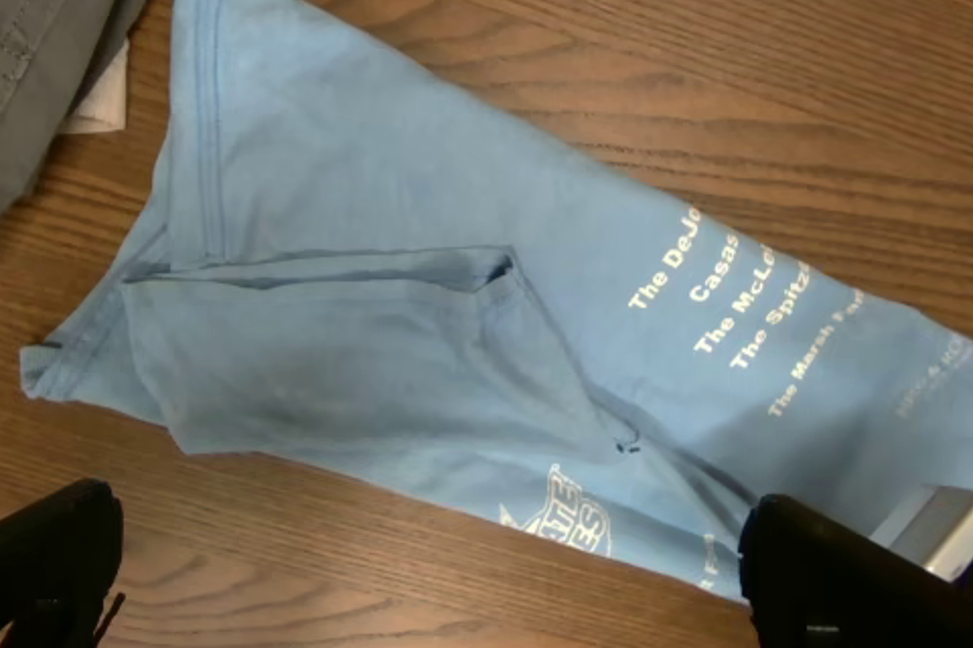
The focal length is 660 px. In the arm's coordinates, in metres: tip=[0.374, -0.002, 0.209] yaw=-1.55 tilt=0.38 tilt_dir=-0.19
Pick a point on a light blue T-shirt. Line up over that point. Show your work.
Light blue T-shirt: pixel (408, 304)
Spot straight below the gripper: (396, 320)
Gap right in the picture ≈ 0.006 m
Gap up in the picture ≈ 0.007 m
Picture right, in the arm's axes = (cos(yaw), sin(yaw)) = (cos(-1.55), sin(-1.55)) = (0.021, -1.000)
Picture up, in the arm's axes = (-sin(yaw), cos(yaw)) = (1.000, 0.021)
Move = gap right * picture right + gap up * picture up = 0.006 * (0.021, -1.000) + 0.007 * (1.000, 0.021) = (0.007, -0.006) m
Target = tip + move = (0.374, -0.002) + (0.007, -0.006) = (0.381, -0.008) m
Distance to move = sqrt(0.007^2 + (-0.006)^2) = 0.009 m
Already lined up (within 0.02 m)? 0.009 < 0.02, so yes
